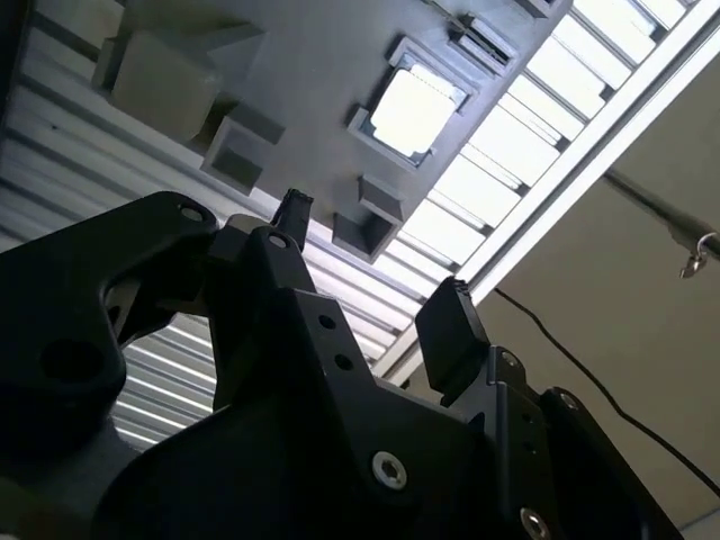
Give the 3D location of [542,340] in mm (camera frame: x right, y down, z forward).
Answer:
(596, 231, 1437)

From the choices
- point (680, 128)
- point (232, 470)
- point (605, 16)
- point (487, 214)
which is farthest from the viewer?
point (680, 128)

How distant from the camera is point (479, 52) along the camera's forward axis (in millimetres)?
247

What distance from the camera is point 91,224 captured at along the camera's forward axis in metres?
0.083

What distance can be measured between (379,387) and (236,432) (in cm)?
2.5

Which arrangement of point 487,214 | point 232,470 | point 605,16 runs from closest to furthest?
1. point 232,470
2. point 605,16
3. point 487,214

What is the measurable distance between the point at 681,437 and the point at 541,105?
1958 mm

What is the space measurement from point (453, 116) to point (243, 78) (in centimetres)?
13.5

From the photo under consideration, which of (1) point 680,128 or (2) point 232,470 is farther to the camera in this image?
(1) point 680,128

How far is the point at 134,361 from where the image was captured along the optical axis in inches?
16.07

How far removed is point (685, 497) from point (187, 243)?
267.8 cm

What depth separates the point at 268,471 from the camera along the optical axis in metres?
0.063

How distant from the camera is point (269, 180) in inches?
12.27

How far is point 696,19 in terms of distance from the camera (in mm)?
268

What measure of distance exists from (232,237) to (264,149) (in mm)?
207

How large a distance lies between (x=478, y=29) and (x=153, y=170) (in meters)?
0.230

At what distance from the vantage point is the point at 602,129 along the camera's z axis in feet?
0.990

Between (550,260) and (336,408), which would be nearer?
(336,408)

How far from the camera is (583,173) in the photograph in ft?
1.037

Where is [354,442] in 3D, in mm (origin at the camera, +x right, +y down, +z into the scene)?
(-1, 24, 62)

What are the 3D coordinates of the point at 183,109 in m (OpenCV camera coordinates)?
(-0.060, -0.055, 0.153)

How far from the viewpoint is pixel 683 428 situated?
65.82 inches

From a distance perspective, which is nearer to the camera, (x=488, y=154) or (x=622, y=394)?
(x=488, y=154)
